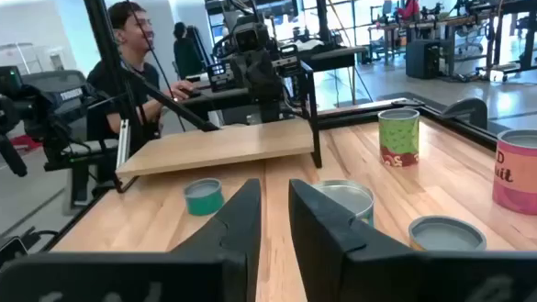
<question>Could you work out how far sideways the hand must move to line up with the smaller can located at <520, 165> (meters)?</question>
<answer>Best guess: 0.300 m to the right.</answer>
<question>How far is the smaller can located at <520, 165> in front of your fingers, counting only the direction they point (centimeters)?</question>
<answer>21.1 cm.</answer>
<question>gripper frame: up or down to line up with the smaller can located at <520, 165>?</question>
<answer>Move the gripper down.</answer>
